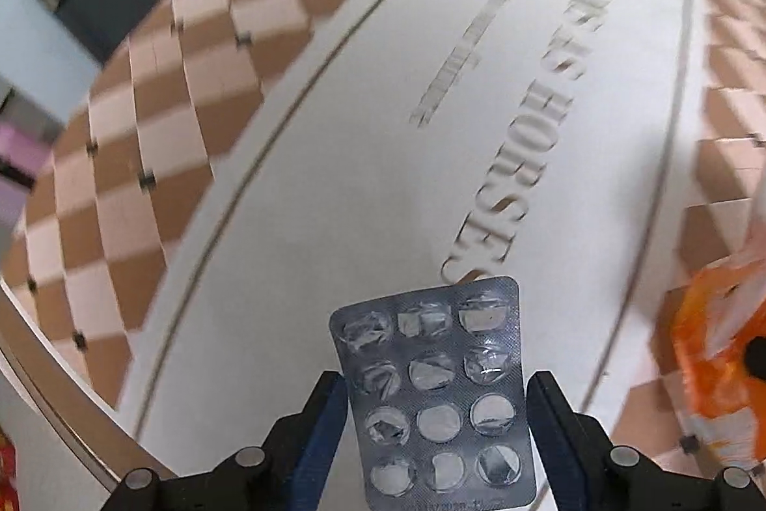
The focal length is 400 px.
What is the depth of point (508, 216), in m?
0.238
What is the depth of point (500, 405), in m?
0.112
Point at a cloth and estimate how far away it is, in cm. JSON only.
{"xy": [368, 93], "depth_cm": 25.2}
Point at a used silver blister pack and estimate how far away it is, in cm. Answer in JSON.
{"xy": [439, 399], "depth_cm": 11.2}
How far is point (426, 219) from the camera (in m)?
0.236
